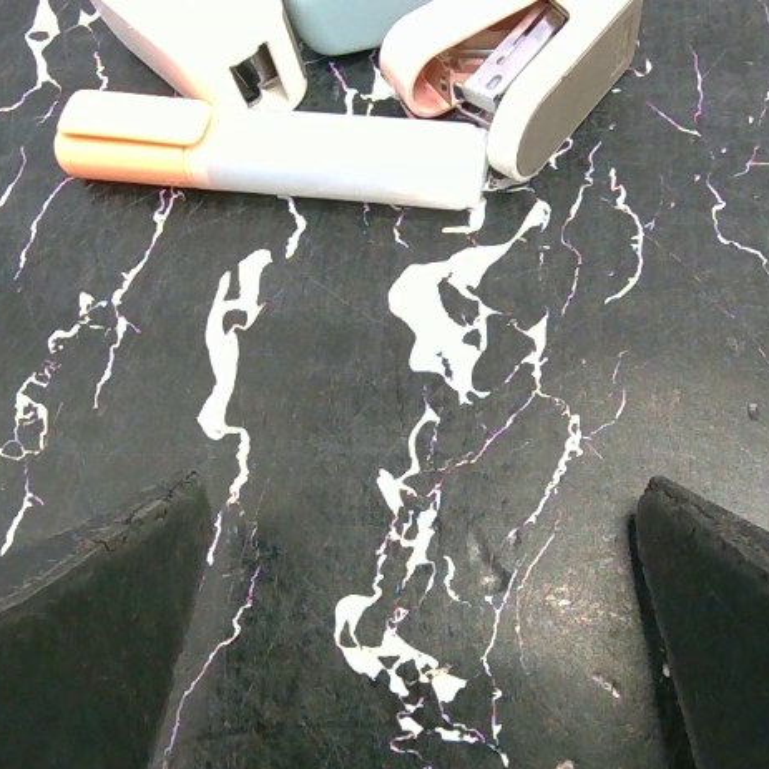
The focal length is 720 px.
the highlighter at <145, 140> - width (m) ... 0.021
